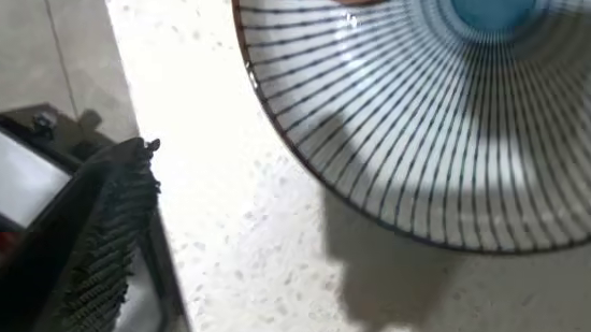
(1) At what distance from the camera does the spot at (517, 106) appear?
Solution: Approx. 247 millimeters
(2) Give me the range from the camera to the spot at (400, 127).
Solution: Approx. 250 millimeters
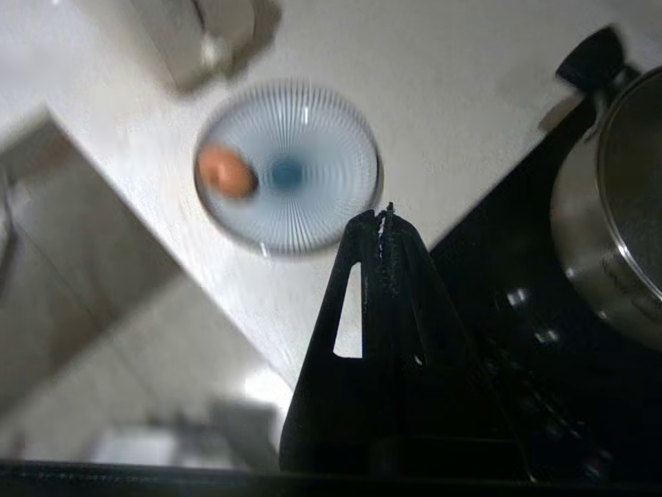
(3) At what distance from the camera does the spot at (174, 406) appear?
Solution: Approx. 1163 millimeters
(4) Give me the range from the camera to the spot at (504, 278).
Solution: Approx. 428 millimeters
